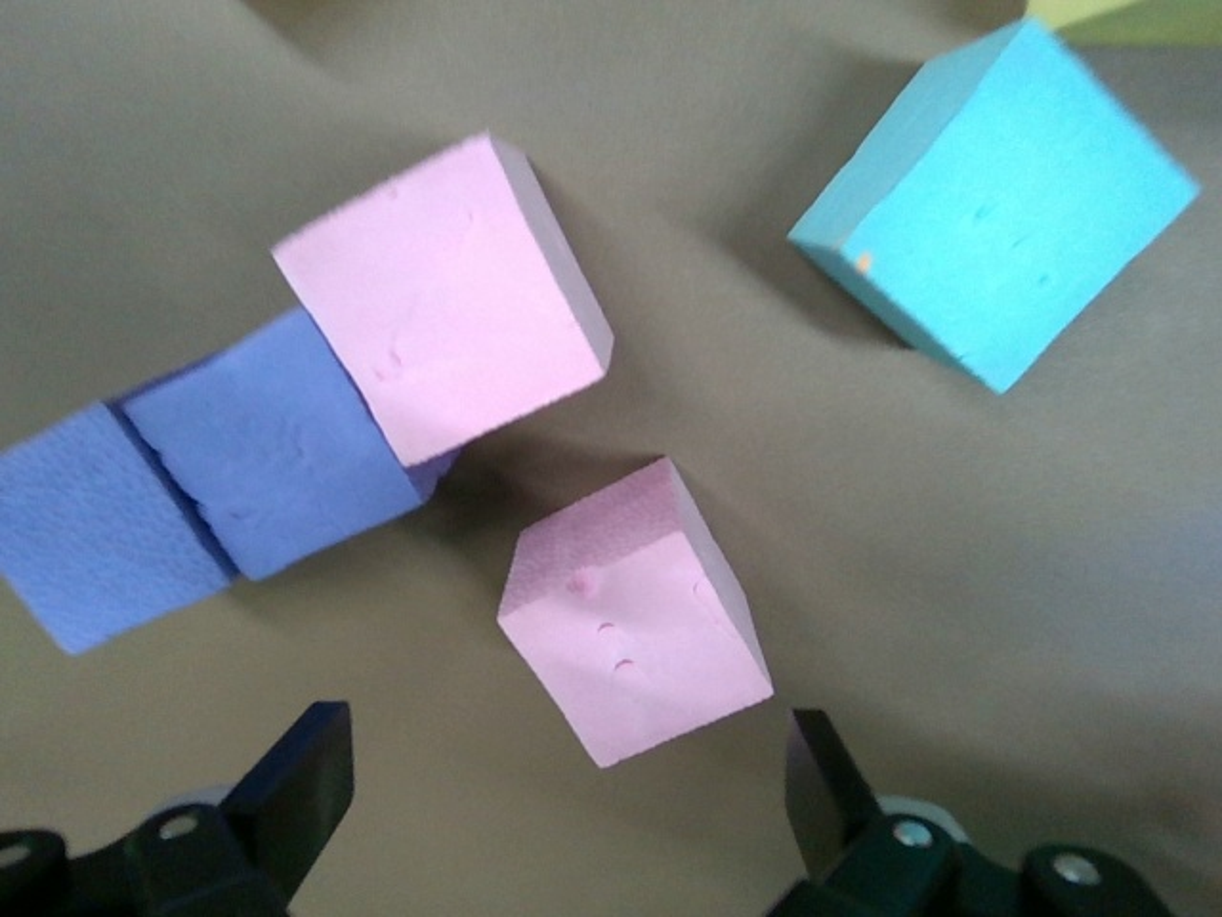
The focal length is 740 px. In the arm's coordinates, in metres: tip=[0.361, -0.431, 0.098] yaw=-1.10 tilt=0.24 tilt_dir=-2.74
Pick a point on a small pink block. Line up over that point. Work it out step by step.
Small pink block: pixel (625, 612)
Where the gripper would land: (583, 628)
Offset right in the image ~ 0.012 m
Offset up in the image ~ 0.005 m
Image right, in the arm's axes = (cos(yaw), sin(yaw)) = (cos(-1.10), sin(-1.10)) = (0.454, -0.891)
Image up, in the arm's axes = (-sin(yaw), cos(yaw)) = (0.891, 0.454)
Move = offset right * image right + offset up * image up = 0.012 * (0.454, -0.891) + 0.005 * (0.891, 0.454) = (0.010, -0.008) m
New position = tip + move = (0.361, -0.431) + (0.010, -0.008) = (0.371, -0.439) m
Length of the move = sqrt(0.010**2 + (-0.008)**2) = 0.013 m
Lined up before the move (within 0.02 m)? 0.013 < 0.02, so yes
